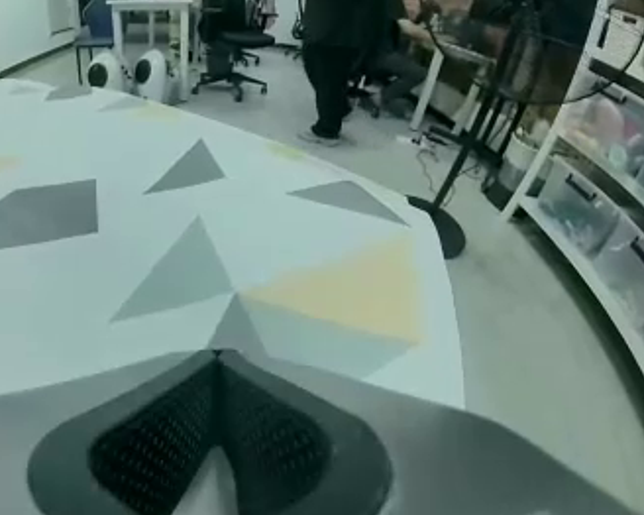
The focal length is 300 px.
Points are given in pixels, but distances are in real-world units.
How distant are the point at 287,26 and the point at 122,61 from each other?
3.95 meters

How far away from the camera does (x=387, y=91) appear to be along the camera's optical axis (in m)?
2.35

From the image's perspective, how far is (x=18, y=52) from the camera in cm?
171.9

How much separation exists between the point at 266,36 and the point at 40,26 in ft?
11.21

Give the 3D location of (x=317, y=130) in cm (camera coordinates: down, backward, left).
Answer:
(-80.7, -184.0, 0.1)

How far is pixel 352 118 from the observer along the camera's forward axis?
2329 mm

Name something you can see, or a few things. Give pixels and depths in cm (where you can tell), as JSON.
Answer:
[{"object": "stand", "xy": [482, 122], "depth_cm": 110.6}, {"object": "tablecloth", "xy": [99, 236]}]

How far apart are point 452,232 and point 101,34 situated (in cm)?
305.1

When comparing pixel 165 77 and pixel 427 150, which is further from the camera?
pixel 427 150

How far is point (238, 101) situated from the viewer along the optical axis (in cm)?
208.5

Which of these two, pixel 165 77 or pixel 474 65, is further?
pixel 474 65

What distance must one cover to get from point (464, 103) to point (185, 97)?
8.274 feet

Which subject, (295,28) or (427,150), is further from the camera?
(295,28)

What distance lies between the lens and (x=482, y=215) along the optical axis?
1.74 metres

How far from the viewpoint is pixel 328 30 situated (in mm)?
1243

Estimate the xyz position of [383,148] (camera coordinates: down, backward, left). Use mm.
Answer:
(-733, -2043, -454)

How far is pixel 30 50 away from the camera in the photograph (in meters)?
1.92

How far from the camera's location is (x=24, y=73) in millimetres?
1773
